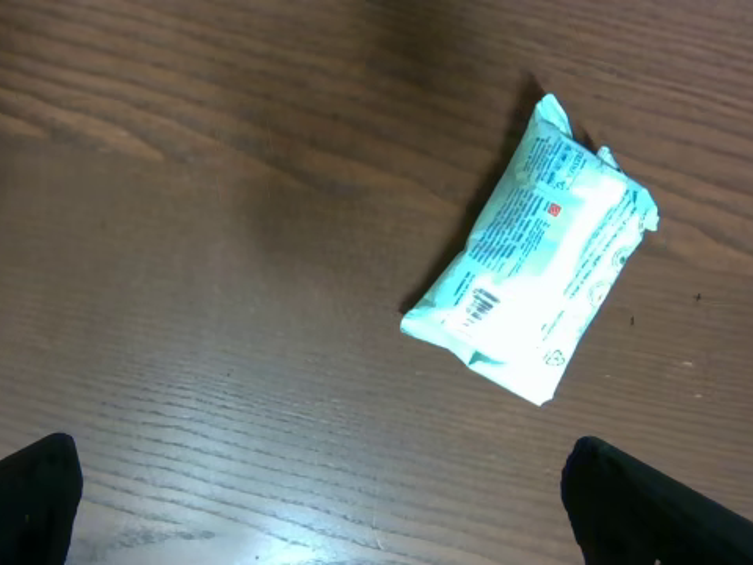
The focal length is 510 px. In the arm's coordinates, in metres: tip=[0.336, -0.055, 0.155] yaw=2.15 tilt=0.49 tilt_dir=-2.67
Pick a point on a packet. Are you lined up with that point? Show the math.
Packet: pixel (509, 306)
Where the gripper would land: (297, 360)
Gap right in the image ≈ 0.098 m
Gap up in the image ≈ 0.029 m
Image right, in the arm's axes = (cos(yaw), sin(yaw)) = (cos(2.15), sin(2.15)) = (-0.547, 0.837)
Image up, in the arm's axes = (-sin(yaw), cos(yaw)) = (-0.837, -0.547)
Move = gap right × image right + gap up × image up = 0.098 × (-0.547, 0.837) + 0.029 × (-0.837, -0.547) = (-0.078, 0.066) m
Goal = tip + move = (0.336, -0.055) + (-0.078, 0.066) = (0.258, 0.011) m
Length of the move = √((-0.078)² + 0.066²) = 0.102 m
Lined up (within 0.02 m)? 0.102 ≥ 0.02, so no
